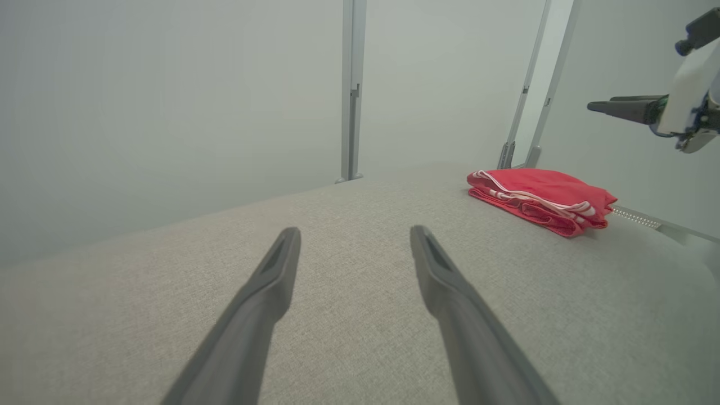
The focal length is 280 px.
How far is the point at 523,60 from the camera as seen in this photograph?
122.4 cm

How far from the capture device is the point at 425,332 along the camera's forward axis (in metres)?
0.205

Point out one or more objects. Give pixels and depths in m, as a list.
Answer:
- garment [540, 197]: 0.407 m

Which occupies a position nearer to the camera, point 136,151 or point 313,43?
point 136,151

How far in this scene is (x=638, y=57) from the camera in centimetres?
94.1

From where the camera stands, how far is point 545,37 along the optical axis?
121.7cm

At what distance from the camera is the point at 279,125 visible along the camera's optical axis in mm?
669

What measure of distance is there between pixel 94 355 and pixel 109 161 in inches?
17.91

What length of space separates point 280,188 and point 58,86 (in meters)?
0.446

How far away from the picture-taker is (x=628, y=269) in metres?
0.306

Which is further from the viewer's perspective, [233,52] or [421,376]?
[233,52]

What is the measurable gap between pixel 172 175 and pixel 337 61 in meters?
0.464

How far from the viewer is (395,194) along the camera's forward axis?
0.440 metres

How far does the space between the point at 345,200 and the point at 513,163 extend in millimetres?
1387

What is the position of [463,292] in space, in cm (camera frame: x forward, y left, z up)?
(7.3, -2.7, -2.6)

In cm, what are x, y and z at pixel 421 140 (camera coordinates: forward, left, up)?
(102.7, -22.6, 20.0)

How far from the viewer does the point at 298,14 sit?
60.7 cm

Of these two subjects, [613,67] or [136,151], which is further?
[613,67]
